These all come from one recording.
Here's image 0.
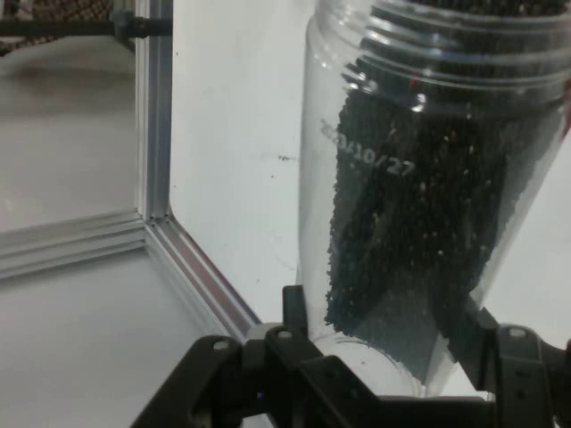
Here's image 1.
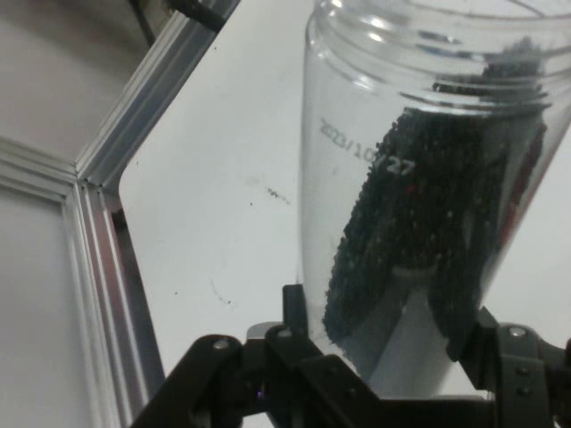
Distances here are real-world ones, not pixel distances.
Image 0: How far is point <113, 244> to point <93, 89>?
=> Roughly 91.8 cm
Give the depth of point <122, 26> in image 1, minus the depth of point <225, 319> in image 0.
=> 112.3 cm
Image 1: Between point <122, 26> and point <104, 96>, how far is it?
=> Roughly 64.2 cm
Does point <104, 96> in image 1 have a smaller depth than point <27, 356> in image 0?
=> No
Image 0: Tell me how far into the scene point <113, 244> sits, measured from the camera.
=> Roughly 103.0 cm
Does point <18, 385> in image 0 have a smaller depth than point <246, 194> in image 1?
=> No
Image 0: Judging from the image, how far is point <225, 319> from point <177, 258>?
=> Roughly 18.0 cm
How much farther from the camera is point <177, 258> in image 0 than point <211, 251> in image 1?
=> 40.3 cm
